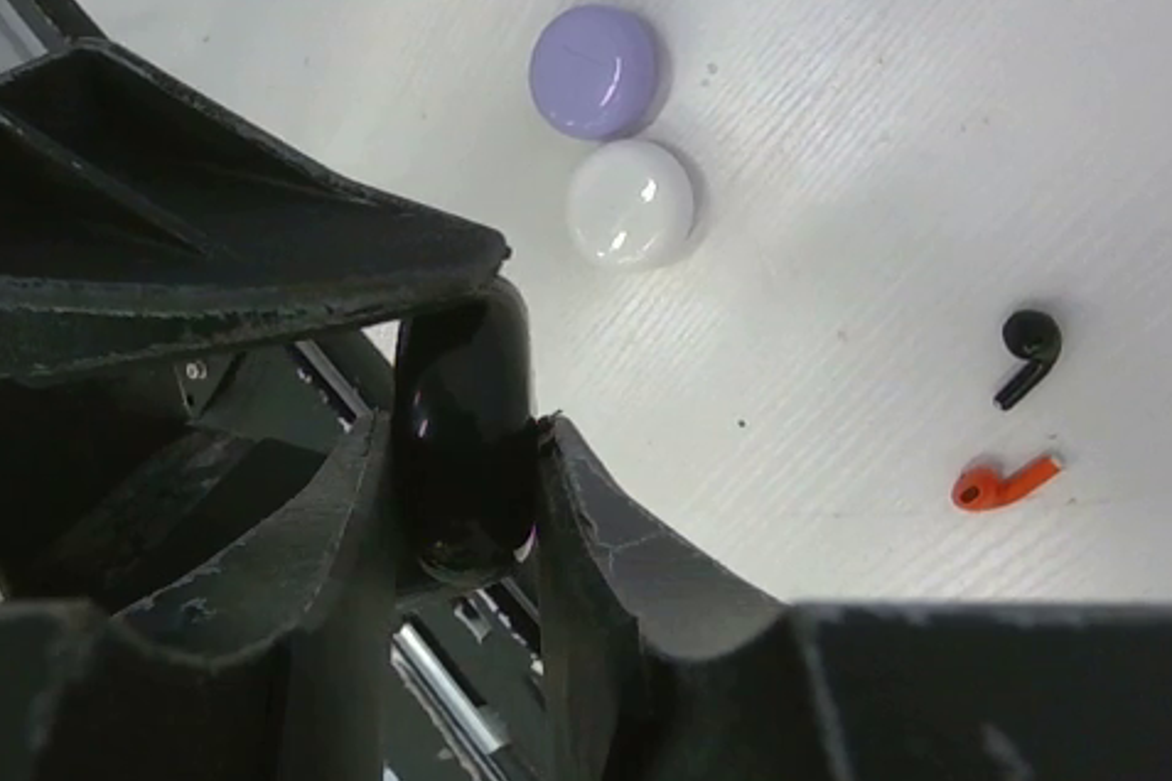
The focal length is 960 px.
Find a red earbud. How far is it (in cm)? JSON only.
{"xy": [1001, 489], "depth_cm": 30.2}
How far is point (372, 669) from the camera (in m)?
0.104
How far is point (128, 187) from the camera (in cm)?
13.9
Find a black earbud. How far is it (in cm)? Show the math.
Location: (1025, 352)
Edges: (1024, 397), (1035, 309)
Size in pixels = √((1035 − 1024)² + (397 − 309)²) = 89 px
Real size ≈ 2.7 cm
Distance = focal length × real size ÷ size in pixels = 960 × 2.7 ÷ 89 = 29.1 cm
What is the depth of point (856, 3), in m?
0.313
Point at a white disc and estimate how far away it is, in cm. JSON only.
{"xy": [632, 202], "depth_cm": 34.6}
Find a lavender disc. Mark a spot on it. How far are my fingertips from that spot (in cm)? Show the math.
Where the fingertips would meet: at (469, 433), depth ≈ 14.9 cm
Lavender disc: at (598, 69), depth ≈ 34.7 cm
Ahead = object depth − fingertip depth = 34.7 − 14.9 = 19.8 cm
Right of the fingertips ≈ 4.4 cm
Down from the fingertips ≈ -10.9 cm
Total distance = √(ahead² + right² + down²) = √(19.8² + 4.4² + (-10.9)²) = 23.0 cm
